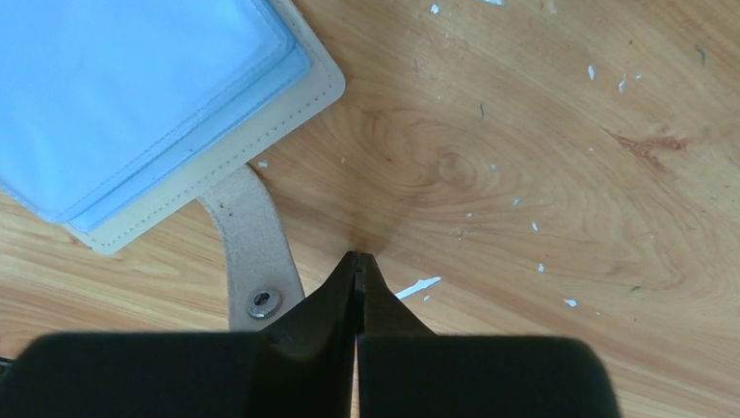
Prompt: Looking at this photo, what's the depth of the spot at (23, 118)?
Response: 111 millimeters

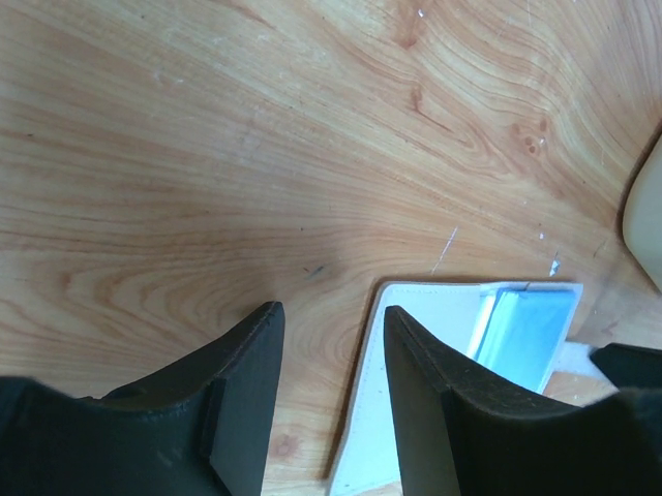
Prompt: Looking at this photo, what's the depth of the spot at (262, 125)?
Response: 129 millimeters

